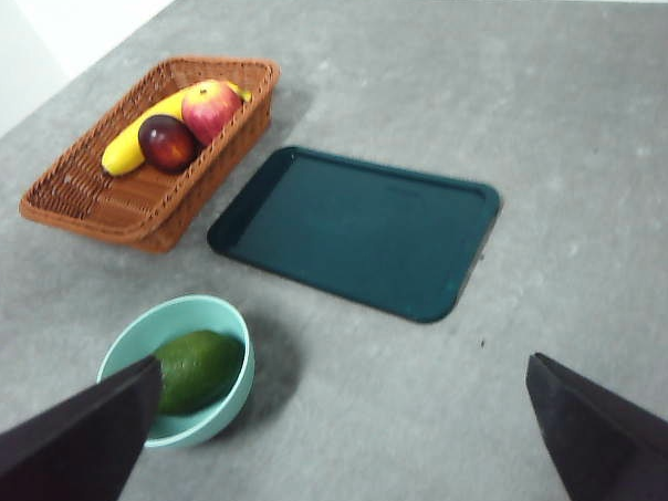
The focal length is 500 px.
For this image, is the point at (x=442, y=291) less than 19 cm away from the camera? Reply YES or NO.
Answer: NO
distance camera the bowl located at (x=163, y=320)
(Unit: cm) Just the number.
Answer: 42.0
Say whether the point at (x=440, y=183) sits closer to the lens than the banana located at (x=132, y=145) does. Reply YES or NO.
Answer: YES
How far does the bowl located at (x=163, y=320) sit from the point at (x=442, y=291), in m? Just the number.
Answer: 0.236
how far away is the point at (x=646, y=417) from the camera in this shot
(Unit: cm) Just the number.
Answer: 8.7
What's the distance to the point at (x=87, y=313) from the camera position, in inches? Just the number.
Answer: 19.8
